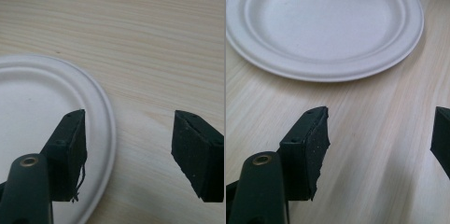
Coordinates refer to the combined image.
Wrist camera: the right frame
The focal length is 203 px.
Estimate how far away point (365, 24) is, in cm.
18.6
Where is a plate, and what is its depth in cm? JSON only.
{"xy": [322, 35], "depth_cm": 17.6}
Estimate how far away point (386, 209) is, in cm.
11.6
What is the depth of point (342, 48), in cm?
17.1
